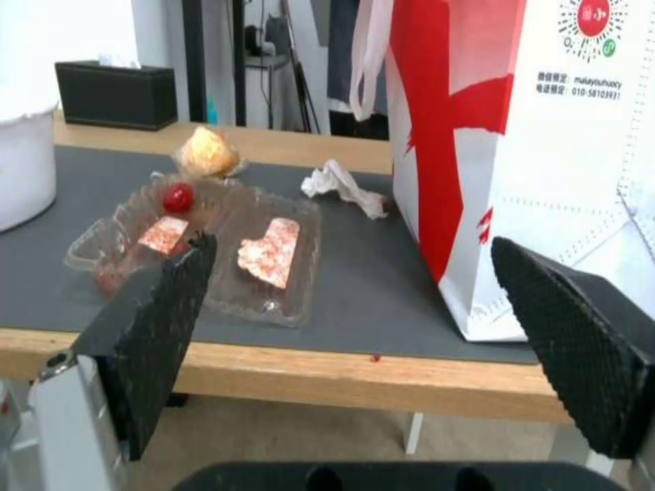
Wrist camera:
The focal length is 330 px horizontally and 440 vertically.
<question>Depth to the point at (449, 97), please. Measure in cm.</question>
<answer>Depth: 26.4 centimeters.</answer>
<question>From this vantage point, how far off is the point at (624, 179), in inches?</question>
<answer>It's roughly 9.5 inches from the lens.</answer>
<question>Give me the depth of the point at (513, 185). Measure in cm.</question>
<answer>I'd estimate 24.8 centimeters.</answer>
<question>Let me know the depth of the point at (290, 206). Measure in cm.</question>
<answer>Somewhere near 44.5 centimeters.</answer>
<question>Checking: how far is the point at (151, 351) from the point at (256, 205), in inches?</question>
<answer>My estimate is 14.4 inches.</answer>
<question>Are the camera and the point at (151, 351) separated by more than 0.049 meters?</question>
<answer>Yes</answer>
